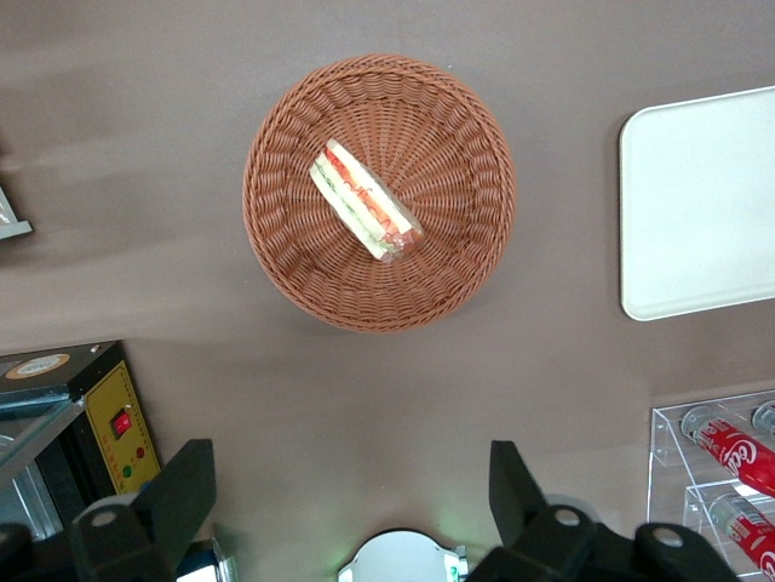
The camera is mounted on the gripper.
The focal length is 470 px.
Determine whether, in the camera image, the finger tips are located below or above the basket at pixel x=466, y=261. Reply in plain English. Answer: The finger tips appear below the basket at pixel x=466, y=261 in the camera image.
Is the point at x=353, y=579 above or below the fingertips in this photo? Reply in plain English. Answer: The point at x=353, y=579 appears below the fingertips in the photo.
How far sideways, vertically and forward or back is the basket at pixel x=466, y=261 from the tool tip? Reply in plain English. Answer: About 10.3 centimetres to the right, 2.9 centimetres up and 39.6 centimetres forward.
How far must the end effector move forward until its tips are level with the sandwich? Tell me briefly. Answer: The sandwich: 31.5 centimetres.
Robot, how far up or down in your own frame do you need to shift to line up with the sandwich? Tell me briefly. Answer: I'd say 9.6 centimetres up.
